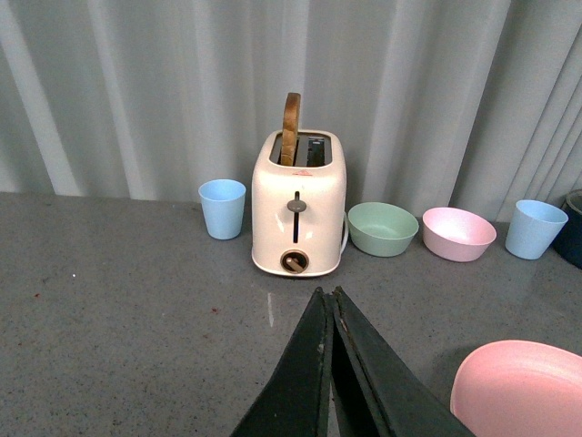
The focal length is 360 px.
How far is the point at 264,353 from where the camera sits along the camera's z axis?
428mm

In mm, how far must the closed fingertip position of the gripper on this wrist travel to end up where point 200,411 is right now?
326

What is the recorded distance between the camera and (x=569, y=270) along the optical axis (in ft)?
1.975

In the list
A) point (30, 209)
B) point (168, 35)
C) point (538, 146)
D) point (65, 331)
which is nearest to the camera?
point (65, 331)

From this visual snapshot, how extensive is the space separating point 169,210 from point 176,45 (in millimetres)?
297

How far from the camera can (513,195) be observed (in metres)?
0.696

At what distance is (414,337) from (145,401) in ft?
1.057

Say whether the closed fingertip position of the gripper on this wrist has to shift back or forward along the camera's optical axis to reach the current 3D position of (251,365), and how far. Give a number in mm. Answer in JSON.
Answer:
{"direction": "forward", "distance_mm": 312}

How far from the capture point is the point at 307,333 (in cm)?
7.8

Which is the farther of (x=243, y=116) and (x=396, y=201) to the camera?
(x=396, y=201)

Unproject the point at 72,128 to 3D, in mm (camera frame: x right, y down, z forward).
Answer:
(-409, -179, 675)

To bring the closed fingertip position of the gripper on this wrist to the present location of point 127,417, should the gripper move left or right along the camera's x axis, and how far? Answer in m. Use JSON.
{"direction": "left", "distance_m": 0.170}

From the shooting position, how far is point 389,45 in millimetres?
564

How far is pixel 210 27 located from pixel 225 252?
34.9 centimetres

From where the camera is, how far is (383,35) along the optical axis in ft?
1.847

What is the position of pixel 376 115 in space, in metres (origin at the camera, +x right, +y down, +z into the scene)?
(0.148, -0.188, 0.627)

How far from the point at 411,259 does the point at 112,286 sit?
0.465 meters

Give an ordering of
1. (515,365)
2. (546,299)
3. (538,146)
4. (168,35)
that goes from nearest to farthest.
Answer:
(515,365) → (546,299) → (168,35) → (538,146)

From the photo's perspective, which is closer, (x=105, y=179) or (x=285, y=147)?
(x=285, y=147)

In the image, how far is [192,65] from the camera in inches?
23.04

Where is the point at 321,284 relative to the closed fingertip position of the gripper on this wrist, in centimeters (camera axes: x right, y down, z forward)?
(3.7, 6.8, 44.0)

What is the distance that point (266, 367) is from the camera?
412mm

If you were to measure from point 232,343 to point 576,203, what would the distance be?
63.9 centimetres

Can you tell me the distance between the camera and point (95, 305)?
0.484m

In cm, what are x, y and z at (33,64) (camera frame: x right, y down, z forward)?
(-42.5, -26.4, 59.4)

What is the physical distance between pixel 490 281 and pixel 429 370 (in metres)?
0.226

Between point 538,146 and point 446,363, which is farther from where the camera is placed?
point 538,146
